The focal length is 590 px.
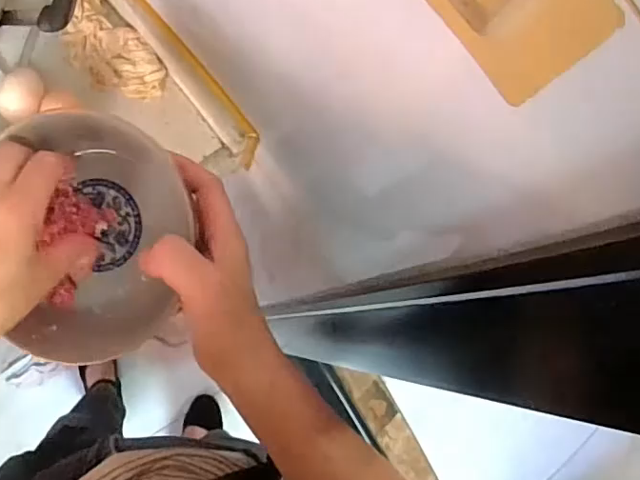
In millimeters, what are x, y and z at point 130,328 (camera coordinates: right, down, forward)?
(-126, 59, 373)

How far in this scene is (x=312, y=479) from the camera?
13.03 inches

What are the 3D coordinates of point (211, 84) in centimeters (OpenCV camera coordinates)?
(-8.3, -12.7, 46.8)

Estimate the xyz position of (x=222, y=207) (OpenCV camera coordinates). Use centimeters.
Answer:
(-5.8, -1.9, 34.5)

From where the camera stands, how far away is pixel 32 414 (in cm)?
110.1

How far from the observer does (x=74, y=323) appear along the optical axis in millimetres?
353

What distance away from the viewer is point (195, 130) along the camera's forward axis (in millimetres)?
501

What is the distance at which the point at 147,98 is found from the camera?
48.9cm

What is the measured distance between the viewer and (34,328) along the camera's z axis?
1.089 feet

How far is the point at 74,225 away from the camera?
352 mm

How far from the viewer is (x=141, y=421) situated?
3.869 ft

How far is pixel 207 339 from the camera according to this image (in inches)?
12.13
